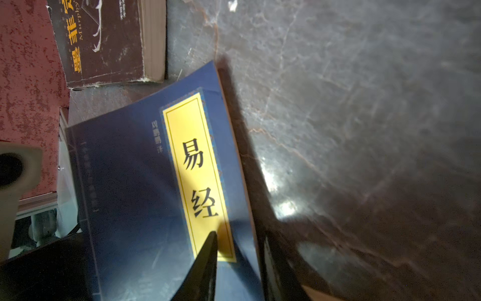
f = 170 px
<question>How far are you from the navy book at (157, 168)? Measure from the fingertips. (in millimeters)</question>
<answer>roughly 68 millimeters</answer>
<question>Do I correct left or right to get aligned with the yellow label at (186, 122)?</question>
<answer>That's left.</answer>
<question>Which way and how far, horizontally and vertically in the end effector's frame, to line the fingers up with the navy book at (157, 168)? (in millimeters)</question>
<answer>To line the gripper up with the navy book at (157, 168) in its own frame, it should move 54 millimeters to the left and 25 millimeters up.</answer>
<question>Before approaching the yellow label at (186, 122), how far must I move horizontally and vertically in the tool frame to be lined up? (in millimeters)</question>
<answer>You'd move 32 millimeters to the left and 55 millimeters up.</answer>
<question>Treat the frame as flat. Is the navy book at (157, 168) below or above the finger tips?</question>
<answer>The navy book at (157, 168) appears above the finger tips in the frame.</answer>
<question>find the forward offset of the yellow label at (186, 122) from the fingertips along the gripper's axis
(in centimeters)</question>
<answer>3 centimeters or so.</answer>
